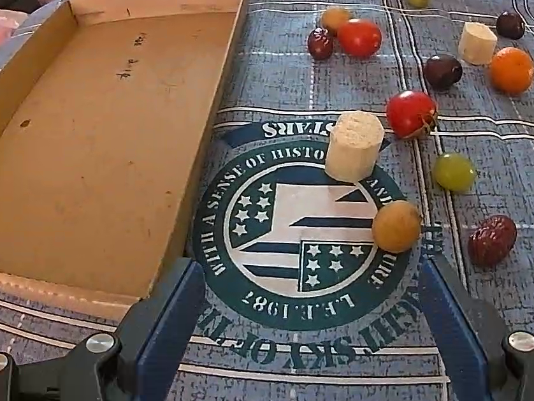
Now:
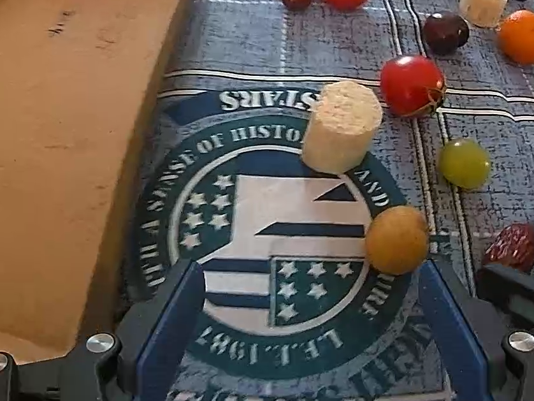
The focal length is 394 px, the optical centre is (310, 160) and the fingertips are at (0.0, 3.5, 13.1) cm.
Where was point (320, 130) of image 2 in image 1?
[337, 147]
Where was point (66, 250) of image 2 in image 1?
[140, 238]
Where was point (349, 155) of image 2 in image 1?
[361, 167]
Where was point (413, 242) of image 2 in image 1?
[409, 227]
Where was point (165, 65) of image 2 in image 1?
[218, 105]
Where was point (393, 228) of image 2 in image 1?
[394, 217]
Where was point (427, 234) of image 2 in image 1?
[421, 223]
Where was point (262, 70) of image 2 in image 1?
[295, 107]
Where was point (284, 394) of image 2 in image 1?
[307, 342]
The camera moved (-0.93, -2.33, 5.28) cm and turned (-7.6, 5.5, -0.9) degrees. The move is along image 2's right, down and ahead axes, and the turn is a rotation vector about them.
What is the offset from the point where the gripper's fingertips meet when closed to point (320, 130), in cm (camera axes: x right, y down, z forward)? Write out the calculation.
Match in image 1: (337, 147)
Lens distortion: small
Without the rotation = (337, 147) rotated by (7.6, -5.5, 0.9) degrees = (300, 94)
Shift in y = 94 - 130 = -36 px
Pixels from centre = 94 - 160 = -66 px
Depth = (focal length * move down - pixels from centre * move ahead) / shift = (394 * (-2.33) - (-66) * 5.28) / (-36) = (-918.02 - (-348.48)) / (-36) = -569.54 / (-36) = 15.8 cm
Right of the camera = (x - centre x) * depth / focal length = (320 - 310) * 15.8 / 394 = 0.4 cm
Down from the camera = (y - centre y) * depth / focal length = (130 - 160) * 15.8 / 394 = -1.2 cm
From the fingertips = (right, down, depth) - fingertips = (0.4, -1.2, 15.8) - (0.0, 3.5, 13.1) = (0.4, -4.7, 2.7) cm
Is that point where the fingertips would close? no
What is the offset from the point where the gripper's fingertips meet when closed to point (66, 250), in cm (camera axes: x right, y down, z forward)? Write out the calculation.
Match in image 1: (140, 238)
Lens distortion: too large to triangulate
Estimated depth ≈ 14.3 cm
Right of the camera ≈ -10.5 cm
Down from the camera ≈ 3.9 cm
From the fingertips = (right, down, depth) - fingertips = (-10.5, 3.9, 14.3) - (0.0, 3.5, 13.1) = (-10.5, 0.4, 1.2) cm
Is that point where the fingertips would close? no
